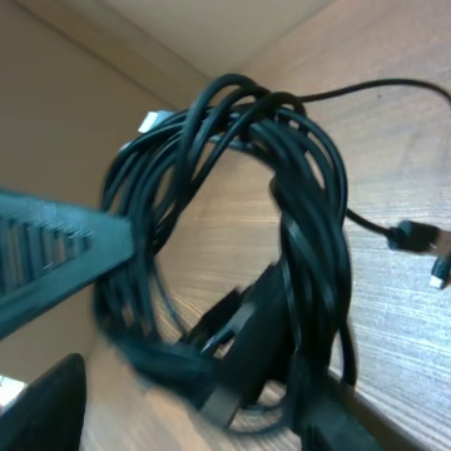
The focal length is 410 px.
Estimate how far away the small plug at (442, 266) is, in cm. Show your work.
Actual size ≈ 2.3 cm
Opposite edges: (437, 287), (445, 255)
Size in pixels = √((445 - 437)² + (287 - 255)²) = 33 px
Depth = focal length · actual size / size in pixels = 410 · 2.3 / 33 = 28.6 cm
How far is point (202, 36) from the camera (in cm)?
83.8
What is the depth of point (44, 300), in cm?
13.1
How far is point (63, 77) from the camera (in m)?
0.839
